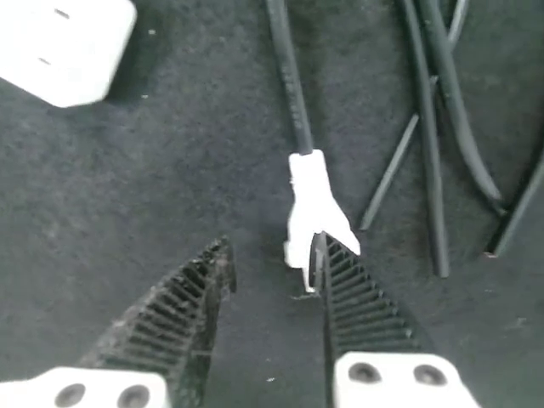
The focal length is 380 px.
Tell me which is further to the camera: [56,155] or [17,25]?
[56,155]

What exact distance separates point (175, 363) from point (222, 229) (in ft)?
0.19

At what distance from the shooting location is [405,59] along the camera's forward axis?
11.9cm

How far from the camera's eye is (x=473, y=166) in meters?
0.13

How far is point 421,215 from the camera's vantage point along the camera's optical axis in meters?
0.14

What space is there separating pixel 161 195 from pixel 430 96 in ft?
0.30

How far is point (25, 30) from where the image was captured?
91 millimetres

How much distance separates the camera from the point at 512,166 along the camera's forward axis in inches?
5.31

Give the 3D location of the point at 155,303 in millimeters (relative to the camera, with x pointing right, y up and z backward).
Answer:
(-28, -26, -97)

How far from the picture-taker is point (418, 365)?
0.08m

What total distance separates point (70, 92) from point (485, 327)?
0.17 meters

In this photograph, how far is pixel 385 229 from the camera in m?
0.14

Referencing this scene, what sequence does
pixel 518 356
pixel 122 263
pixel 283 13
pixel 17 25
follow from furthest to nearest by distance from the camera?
1. pixel 518 356
2. pixel 122 263
3. pixel 283 13
4. pixel 17 25

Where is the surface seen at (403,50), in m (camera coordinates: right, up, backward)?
(0.041, 0.045, -0.118)

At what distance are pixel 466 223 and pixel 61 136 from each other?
0.14 m

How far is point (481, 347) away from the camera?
0.17 metres

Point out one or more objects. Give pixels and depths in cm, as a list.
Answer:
- plug (310, 199): 12.9 cm

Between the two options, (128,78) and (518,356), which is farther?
(518,356)
